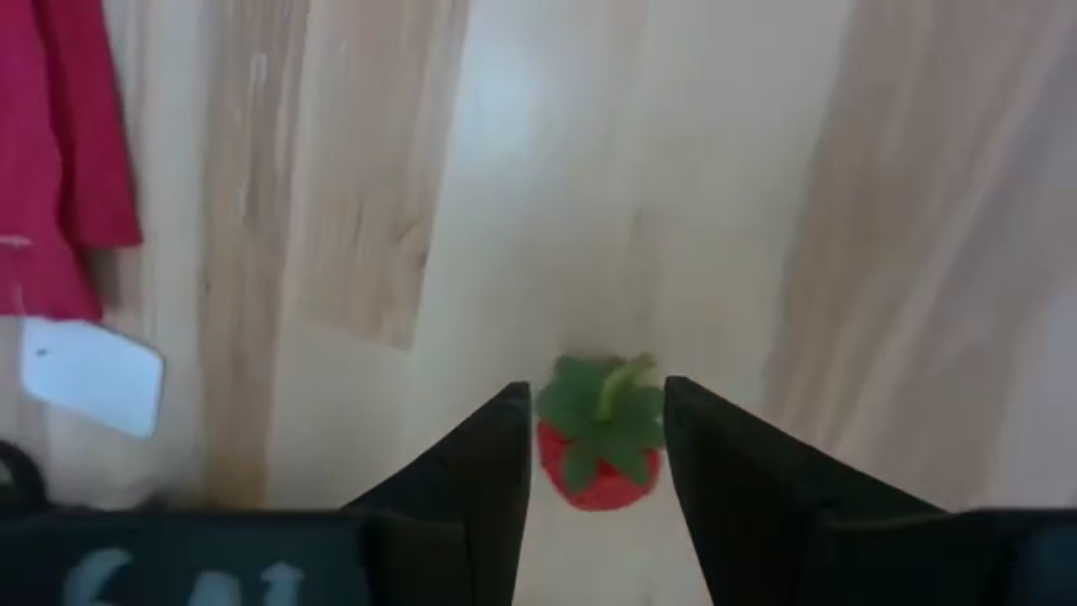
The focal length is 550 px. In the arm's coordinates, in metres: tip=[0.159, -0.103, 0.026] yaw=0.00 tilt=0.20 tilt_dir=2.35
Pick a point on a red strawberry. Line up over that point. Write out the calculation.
Red strawberry: pixel (599, 441)
Going straight down, the gripper lands at: (603, 344)
Offset right in the image ≈ 0.000 m
Offset up in the image ≈ -0.020 m
Image right, in the arm's axes = (cos(yaw), sin(yaw)) = (cos(0.00), sin(0.00)) = (1.000, 0.000)
Image up, in the arm's axes = (-sin(yaw), cos(yaw)) = (0.000, 1.000)
Move = offset right · image right + offset up · image up = 0.000 · (1.000, 0.000) + (-0.020) · (0.000, 1.000) = (0.000, -0.020) m
Goal = tip + move = (0.159, -0.103) + (0.000, -0.020) = (0.159, -0.123) m
Length of the move = √(0.000² + (-0.020)²) = 0.02000 m
Already lined up (within 0.02 m)? 0.02000 ≥ 0.02, so no
